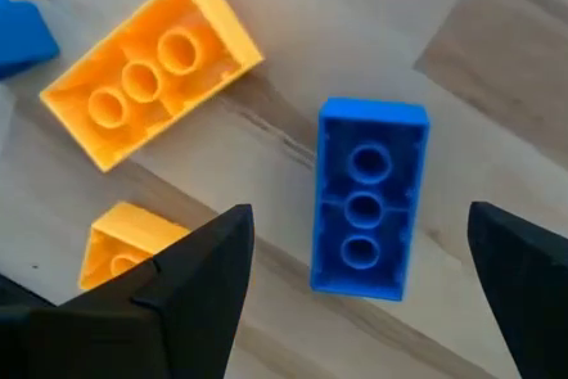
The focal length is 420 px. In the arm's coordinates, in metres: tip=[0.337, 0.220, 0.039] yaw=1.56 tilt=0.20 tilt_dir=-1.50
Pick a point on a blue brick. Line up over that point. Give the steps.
Blue brick: pixel (370, 199)
Where the gripper would land: (371, 188)
Gap right in the image ≈ 0.000 m
Gap up in the image ≈ -0.005 m
Image right, in the arm's axes = (cos(yaw), sin(yaw)) = (cos(1.56), sin(1.56)) = (0.011, 1.000)
Image up, in the arm's axes = (-sin(yaw), cos(yaw)) = (-1.000, 0.011)
Move = gap right × image right + gap up × image up = 0.000 × (0.011, 1.000) + (-0.005) × (-1.000, 0.011) = (0.005, 0.000) m
Goal = tip + move = (0.337, 0.220) + (0.005, 0.000) = (0.342, 0.220) m
Length of the move = √(0.005² + 0.000²) = 0.005 m
Lined up before moving (within 0.02 m)? 0.005 < 0.02, so yes
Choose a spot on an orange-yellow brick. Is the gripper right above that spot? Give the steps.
Orange-yellow brick: pixel (150, 68)
Where the gripper would land: (371, 188)
Gap right in the image ≈ -0.070 m
Gap up in the image ≈ 0.033 m
Image right, in the arm's axes = (cos(yaw), sin(yaw)) = (cos(1.56), sin(1.56)) = (0.011, 1.000)
Image up, in the arm's axes = (-sin(yaw), cos(yaw)) = (-1.000, 0.011)
Move = gap right × image right + gap up × image up = -0.070 × (0.011, 1.000) + 0.033 × (-1.000, 0.011) = (-0.034, -0.070) m
Goal = tip + move = (0.337, 0.220) + (-0.034, -0.070) = (0.303, 0.150) m
Length of the move = √((-0.034)² + (-0.070)²) = 0.078 m
Lined up (within 0.02 m)? 0.078 ≥ 0.02, so no
